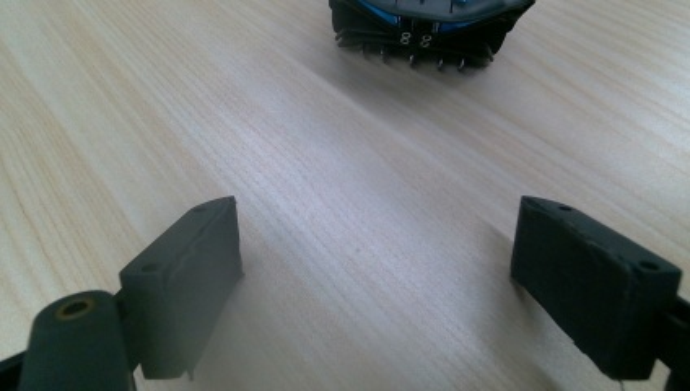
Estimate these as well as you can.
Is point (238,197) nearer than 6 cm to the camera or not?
no
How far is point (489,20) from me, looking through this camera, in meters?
0.111 m
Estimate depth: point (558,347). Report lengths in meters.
0.091 m
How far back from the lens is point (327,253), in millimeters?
104 mm
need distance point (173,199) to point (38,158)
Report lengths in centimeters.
5.3 cm
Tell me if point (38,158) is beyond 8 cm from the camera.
yes
